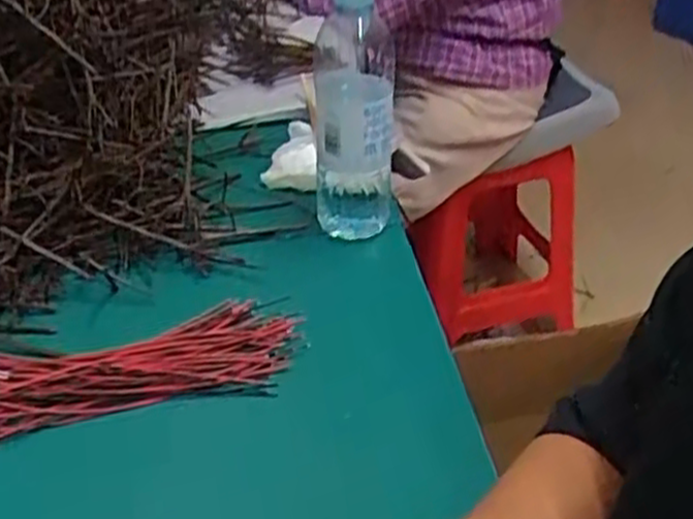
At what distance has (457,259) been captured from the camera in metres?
1.55

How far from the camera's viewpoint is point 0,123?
2.249 ft

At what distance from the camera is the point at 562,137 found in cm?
158.4

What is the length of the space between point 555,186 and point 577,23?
325mm

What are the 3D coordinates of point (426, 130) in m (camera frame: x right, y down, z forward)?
(0.134, -0.218, 1.387)

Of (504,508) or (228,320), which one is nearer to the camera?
(504,508)

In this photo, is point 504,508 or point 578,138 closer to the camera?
point 504,508

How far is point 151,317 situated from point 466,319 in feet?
3.39

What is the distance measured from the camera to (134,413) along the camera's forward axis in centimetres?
56.3

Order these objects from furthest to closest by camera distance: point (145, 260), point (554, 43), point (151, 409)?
point (554, 43), point (145, 260), point (151, 409)

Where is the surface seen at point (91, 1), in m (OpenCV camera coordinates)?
(-0.263, -0.266, 0.841)

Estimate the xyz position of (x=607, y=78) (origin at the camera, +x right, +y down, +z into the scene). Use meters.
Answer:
(0.542, -0.375, 1.709)

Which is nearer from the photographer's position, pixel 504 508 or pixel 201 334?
pixel 504 508

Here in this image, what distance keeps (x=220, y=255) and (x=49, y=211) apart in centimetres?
14.7

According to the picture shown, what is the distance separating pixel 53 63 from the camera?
26.40 inches

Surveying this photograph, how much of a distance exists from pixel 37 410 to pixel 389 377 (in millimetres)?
258

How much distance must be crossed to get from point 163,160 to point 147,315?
15.5 cm

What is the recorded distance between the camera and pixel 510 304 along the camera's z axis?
1677 mm

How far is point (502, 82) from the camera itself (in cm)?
145.9

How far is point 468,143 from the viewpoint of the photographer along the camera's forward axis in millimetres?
1432

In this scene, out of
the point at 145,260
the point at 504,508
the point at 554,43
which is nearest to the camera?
the point at 504,508

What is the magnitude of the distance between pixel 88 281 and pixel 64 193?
0.08m

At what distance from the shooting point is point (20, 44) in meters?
0.66
